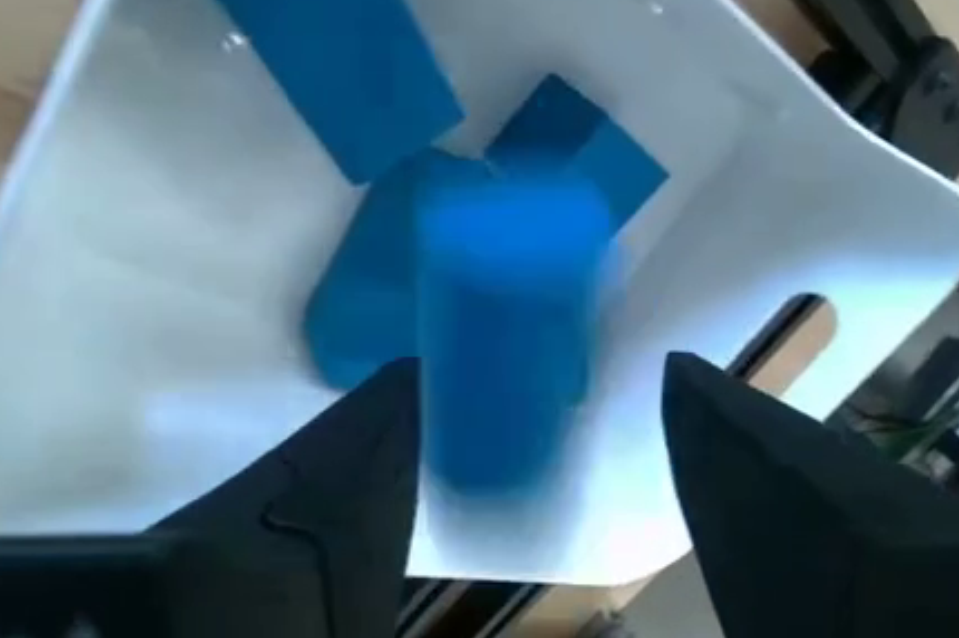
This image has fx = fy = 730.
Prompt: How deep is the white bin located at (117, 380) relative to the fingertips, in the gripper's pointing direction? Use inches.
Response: 3.2 in

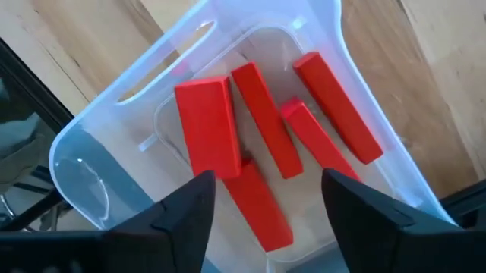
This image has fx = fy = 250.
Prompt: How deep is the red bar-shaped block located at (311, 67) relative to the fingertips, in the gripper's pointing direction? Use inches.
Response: 2.3 in

